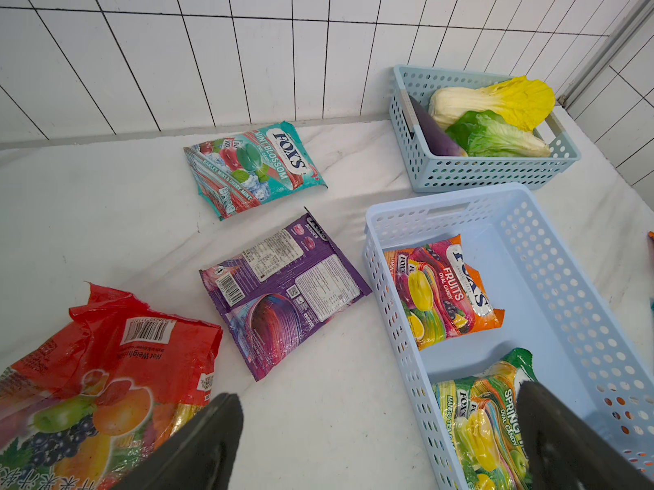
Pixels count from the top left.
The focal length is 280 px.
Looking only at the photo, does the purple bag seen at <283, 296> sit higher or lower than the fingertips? higher
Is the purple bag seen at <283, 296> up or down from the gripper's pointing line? down
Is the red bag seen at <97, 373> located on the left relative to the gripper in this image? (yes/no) yes
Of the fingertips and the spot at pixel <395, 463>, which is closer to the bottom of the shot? the spot at pixel <395, 463>
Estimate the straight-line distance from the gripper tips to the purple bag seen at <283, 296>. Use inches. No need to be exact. 9 in
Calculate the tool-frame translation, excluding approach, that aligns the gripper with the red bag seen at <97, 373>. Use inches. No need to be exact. 9 in left, 4 in down
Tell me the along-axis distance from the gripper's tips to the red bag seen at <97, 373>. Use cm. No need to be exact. 10 cm
